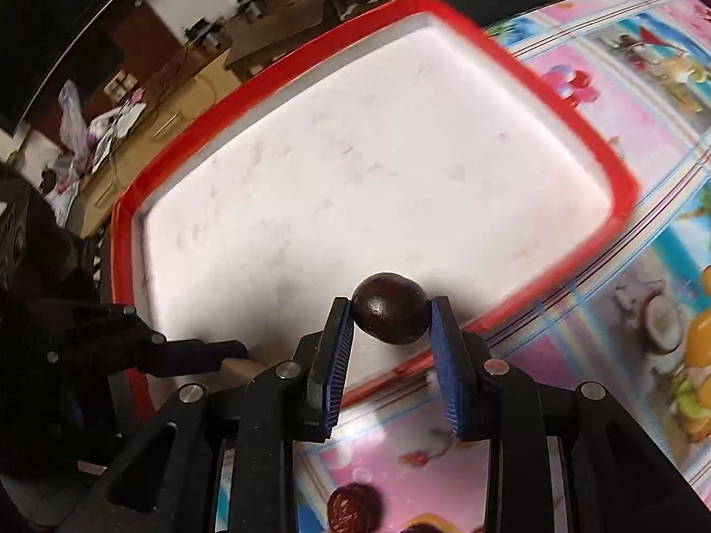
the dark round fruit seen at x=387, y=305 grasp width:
3.0 centimeters
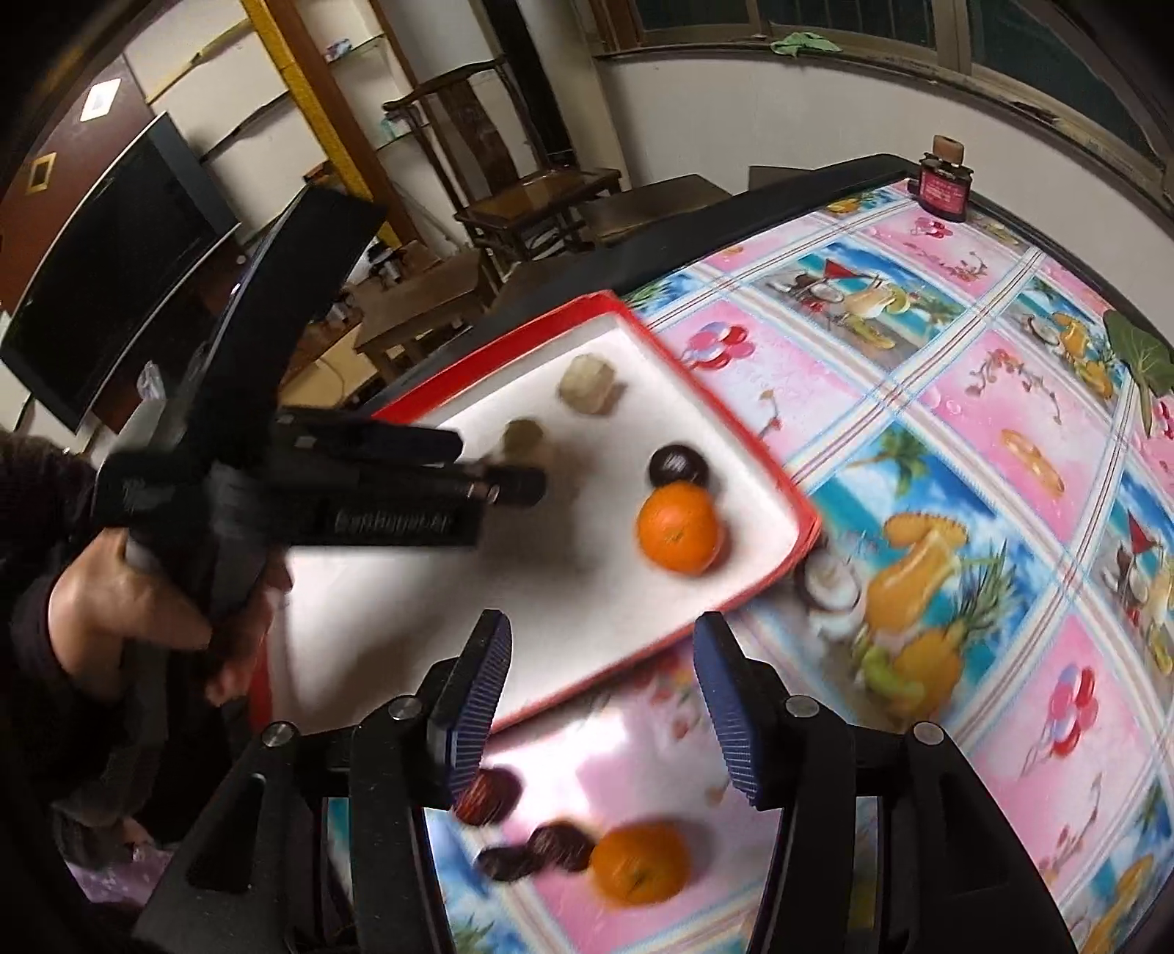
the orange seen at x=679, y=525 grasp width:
3.5 centimeters
